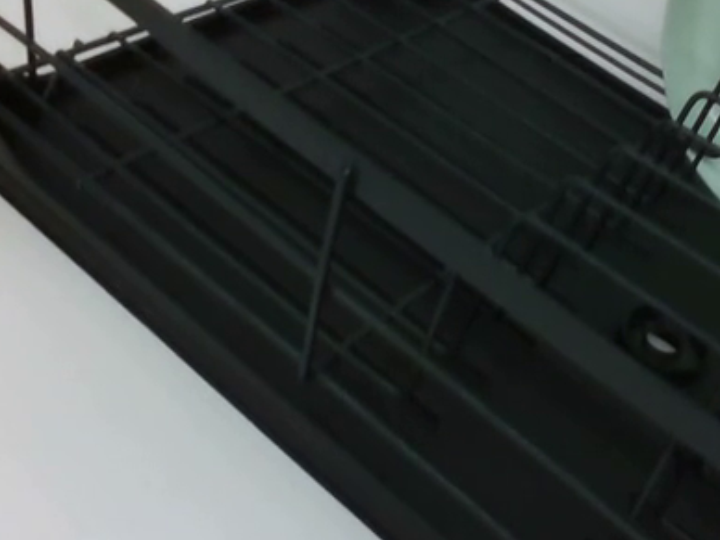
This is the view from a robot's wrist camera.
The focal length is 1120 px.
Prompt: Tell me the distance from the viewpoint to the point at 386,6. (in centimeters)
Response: About 57.7 centimeters.

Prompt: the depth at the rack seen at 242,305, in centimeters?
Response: About 38.8 centimeters.

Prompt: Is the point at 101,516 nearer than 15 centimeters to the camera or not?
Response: No.

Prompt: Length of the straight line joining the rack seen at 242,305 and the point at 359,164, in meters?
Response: About 0.098 meters.

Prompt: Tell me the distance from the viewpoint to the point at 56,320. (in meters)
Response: About 0.407 meters.

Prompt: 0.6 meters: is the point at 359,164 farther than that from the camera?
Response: No.

